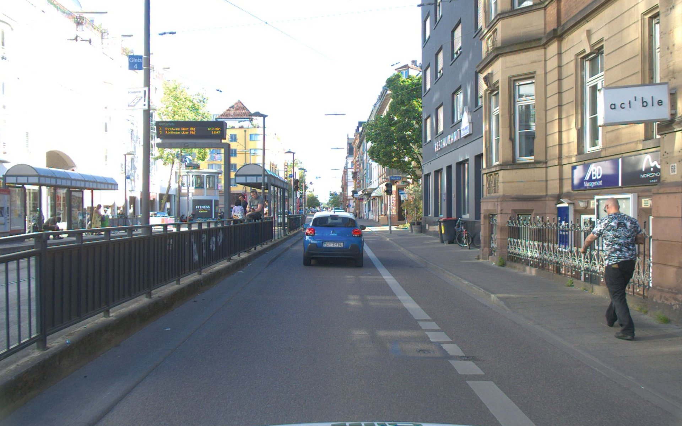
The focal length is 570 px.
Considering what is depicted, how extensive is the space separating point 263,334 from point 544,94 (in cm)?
1051

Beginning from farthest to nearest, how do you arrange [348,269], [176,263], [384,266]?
[384,266] > [348,269] > [176,263]

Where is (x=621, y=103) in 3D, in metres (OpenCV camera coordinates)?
(3.82, -1.40, 7.97)

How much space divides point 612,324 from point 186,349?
5.54 metres

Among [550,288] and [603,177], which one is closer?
[550,288]

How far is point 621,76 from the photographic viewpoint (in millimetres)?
11221

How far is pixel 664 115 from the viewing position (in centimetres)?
795

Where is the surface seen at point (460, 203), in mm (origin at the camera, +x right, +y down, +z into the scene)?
(5003, -267, 25263)

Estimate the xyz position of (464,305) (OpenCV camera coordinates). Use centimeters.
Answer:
(204, 158, 995)

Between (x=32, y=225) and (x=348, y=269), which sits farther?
(x=32, y=225)

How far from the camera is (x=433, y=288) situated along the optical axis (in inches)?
463

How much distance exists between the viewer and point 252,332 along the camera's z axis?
7352mm

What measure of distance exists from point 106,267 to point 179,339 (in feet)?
3.97

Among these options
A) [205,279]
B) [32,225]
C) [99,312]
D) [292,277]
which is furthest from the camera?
[32,225]

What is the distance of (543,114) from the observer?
1468cm

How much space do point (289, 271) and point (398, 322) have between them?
6.20 meters

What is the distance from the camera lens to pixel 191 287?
9.41 m

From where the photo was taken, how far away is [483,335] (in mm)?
7609

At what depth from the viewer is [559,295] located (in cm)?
1009

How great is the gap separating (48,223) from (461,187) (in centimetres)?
1803

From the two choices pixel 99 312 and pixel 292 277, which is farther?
pixel 292 277

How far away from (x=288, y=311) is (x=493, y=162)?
33.4ft

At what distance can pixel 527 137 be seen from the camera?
1863 centimetres
